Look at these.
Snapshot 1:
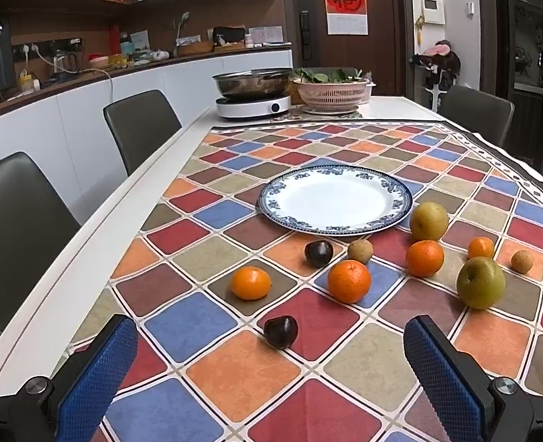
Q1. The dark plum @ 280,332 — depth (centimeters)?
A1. 24.4 centimeters

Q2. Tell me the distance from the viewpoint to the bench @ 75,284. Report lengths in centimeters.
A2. 34.0 centimeters

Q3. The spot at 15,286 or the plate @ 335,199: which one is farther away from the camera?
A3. The spot at 15,286

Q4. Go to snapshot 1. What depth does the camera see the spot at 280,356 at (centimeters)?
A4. 24.4 centimeters

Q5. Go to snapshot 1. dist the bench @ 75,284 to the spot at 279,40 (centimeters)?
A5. 226.3 centimeters

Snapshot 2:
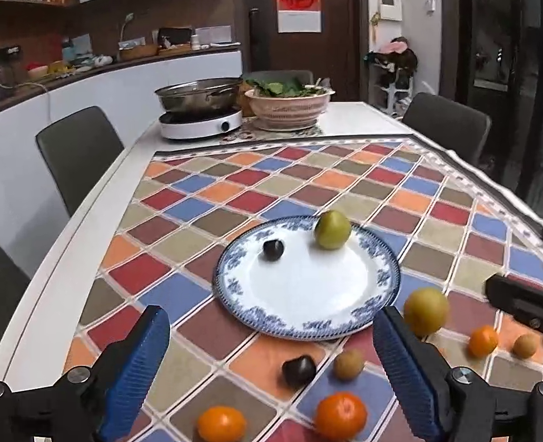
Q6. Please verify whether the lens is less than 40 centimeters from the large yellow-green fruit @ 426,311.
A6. Yep

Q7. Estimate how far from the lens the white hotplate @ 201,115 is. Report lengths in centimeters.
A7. 85.6 centimeters

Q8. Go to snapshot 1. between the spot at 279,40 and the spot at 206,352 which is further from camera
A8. The spot at 279,40

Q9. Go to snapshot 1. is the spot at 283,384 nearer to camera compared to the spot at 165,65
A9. Yep

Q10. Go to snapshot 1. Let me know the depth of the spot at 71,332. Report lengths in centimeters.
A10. 27.1 centimeters

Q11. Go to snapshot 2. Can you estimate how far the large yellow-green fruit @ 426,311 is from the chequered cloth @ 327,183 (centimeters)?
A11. 36.2 centimeters

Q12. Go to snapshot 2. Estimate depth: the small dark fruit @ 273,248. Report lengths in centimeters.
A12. 40.1 centimeters

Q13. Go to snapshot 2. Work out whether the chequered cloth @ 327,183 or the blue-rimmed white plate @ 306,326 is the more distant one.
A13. The chequered cloth

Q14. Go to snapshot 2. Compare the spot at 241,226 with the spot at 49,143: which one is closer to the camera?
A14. The spot at 241,226

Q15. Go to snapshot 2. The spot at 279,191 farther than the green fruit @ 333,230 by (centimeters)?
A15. 18.2 centimeters

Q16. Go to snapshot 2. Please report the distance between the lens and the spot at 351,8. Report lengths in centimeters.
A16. 210.0 centimeters

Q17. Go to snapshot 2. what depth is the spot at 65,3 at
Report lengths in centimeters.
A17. 140.2 centimeters

